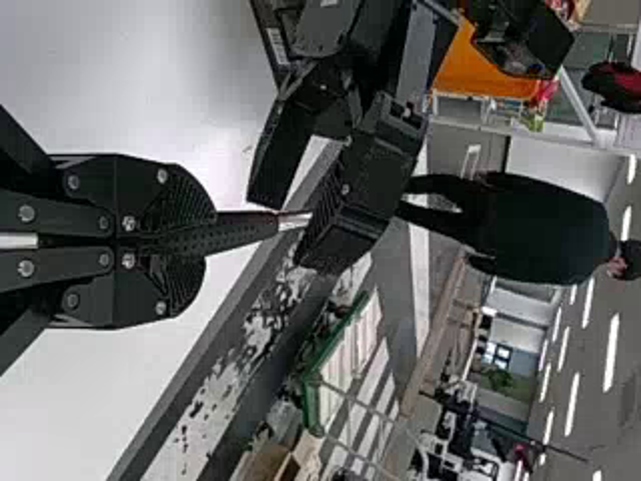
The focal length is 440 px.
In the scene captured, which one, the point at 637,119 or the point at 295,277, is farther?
the point at 295,277

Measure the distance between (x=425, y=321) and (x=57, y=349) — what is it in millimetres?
6400

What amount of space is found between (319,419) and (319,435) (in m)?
0.13

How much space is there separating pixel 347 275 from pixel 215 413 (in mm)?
1393

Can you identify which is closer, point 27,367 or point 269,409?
point 27,367

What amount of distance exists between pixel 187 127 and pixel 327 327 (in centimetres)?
267.3

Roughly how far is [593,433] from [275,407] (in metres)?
5.78

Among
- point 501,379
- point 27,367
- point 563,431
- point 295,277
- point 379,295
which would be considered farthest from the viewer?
point 501,379

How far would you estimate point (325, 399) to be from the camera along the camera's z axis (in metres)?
2.76

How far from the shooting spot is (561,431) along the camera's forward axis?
313.85 inches

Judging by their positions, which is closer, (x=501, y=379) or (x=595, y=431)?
(x=595, y=431)

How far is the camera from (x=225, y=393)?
2.10 m

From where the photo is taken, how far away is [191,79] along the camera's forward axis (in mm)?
479

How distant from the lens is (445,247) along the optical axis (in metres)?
6.49

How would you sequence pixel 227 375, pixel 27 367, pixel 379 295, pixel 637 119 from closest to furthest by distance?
pixel 27 367 < pixel 637 119 < pixel 227 375 < pixel 379 295

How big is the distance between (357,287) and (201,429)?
1692mm

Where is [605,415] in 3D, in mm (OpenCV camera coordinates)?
(4008, 2469, 5808)

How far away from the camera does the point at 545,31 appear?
0.859 ft

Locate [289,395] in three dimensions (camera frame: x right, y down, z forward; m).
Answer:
(-0.192, 0.977, 2.756)

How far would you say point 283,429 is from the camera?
110.50 inches

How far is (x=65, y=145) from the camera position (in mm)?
379

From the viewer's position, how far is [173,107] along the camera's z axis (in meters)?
0.47

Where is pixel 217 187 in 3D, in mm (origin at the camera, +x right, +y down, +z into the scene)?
(-128, -67, 556)
